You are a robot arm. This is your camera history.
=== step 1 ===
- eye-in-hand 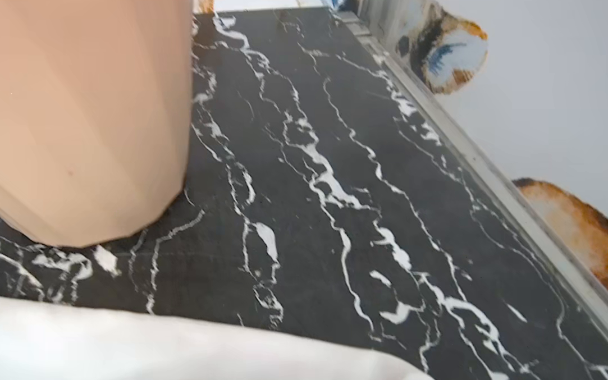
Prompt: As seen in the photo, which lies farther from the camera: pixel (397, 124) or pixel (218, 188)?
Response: pixel (397, 124)

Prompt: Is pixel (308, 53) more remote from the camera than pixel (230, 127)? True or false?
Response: true

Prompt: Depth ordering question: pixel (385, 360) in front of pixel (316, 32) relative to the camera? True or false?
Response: true

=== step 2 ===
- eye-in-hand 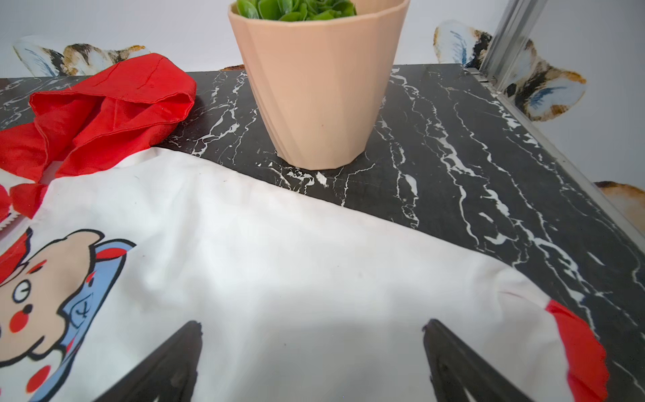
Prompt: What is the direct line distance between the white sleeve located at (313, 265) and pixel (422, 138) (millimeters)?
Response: 194 millimeters

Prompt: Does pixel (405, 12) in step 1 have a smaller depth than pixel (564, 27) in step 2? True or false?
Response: false

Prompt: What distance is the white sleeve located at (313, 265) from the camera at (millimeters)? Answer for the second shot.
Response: 162 millimeters

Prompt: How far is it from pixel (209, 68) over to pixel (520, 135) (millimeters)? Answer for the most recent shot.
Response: 520 millimeters

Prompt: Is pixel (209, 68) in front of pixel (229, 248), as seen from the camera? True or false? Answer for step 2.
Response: false

